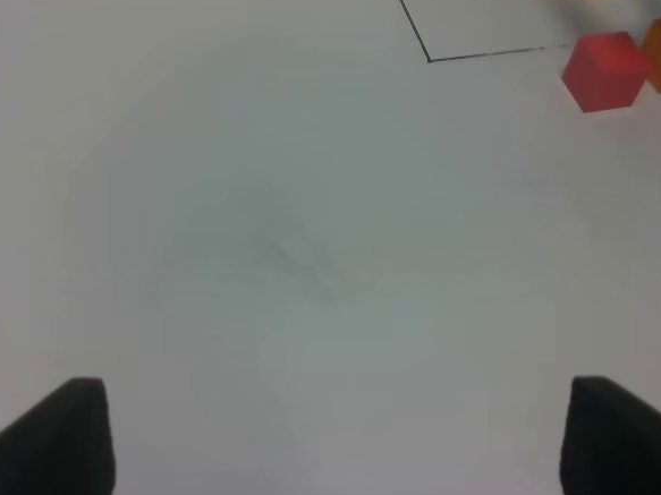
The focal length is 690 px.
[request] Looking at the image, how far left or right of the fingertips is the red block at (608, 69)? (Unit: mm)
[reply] 180 millimeters right, roughly.
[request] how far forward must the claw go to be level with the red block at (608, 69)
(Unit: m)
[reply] About 0.348 meters along the axis.
